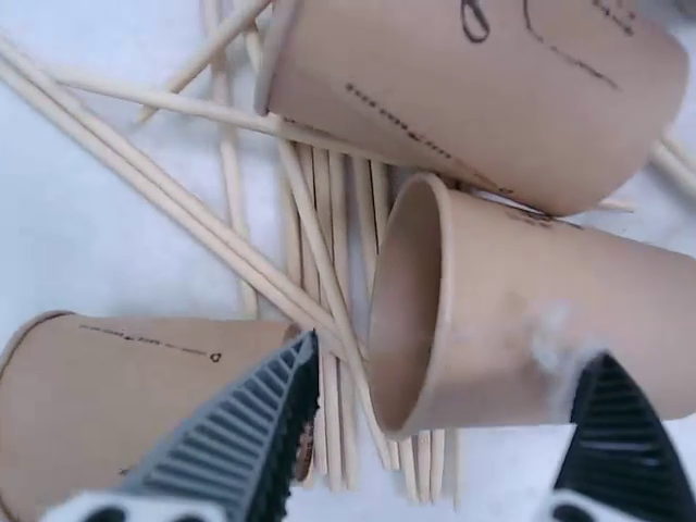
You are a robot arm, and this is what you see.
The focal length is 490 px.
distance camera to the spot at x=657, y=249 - 13.9 centimeters.
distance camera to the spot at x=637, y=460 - 8.3 centimeters.
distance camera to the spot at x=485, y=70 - 10.4 centimeters.
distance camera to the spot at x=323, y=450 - 21.0 centimeters.
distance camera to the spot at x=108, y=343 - 15.6 centimeters.
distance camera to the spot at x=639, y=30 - 10.9 centimeters.
